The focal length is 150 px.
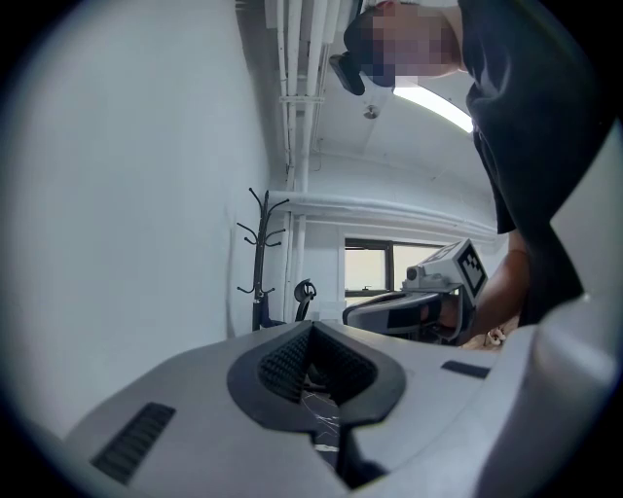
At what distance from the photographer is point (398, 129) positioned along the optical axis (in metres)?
1.665

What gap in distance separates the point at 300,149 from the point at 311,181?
47.4cm

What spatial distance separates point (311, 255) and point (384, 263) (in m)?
1.394

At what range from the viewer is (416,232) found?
90.99 inches

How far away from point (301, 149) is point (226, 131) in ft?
4.060

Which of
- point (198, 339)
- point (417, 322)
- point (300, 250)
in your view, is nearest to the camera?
point (417, 322)

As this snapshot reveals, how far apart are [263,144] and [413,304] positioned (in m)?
1.943

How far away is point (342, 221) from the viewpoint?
2.131 meters

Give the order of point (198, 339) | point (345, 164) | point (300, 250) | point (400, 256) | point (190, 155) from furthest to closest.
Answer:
1. point (400, 256)
2. point (345, 164)
3. point (300, 250)
4. point (198, 339)
5. point (190, 155)

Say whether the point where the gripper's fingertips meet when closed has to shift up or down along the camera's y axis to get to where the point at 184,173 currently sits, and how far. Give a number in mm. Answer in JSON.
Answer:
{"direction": "up", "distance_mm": 382}

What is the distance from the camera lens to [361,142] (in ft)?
6.696

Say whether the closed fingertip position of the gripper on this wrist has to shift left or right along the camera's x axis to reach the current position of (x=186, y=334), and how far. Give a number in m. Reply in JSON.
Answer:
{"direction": "left", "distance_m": 0.595}

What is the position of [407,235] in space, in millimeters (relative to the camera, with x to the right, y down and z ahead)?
(1685, -234, 2282)

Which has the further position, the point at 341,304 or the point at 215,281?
the point at 341,304

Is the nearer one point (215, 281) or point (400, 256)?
point (215, 281)

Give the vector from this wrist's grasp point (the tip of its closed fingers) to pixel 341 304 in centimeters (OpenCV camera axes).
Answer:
(40.1, 70.2, 177.2)

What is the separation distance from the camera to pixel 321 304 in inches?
73.56

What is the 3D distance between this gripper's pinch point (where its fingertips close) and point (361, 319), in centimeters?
6.0

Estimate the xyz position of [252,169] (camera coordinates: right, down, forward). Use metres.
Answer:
(-0.562, -0.770, 1.256)

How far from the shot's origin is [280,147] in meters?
1.995

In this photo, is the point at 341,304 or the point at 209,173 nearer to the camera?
the point at 209,173

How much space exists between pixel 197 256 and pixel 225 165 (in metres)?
0.602

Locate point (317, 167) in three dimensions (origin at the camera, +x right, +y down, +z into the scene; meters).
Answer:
(0.106, -1.246, 2.058)

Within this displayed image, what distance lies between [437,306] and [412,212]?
2029mm

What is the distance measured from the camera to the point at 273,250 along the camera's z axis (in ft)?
5.997

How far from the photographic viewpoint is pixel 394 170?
2215 mm

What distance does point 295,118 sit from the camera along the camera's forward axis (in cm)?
122.6
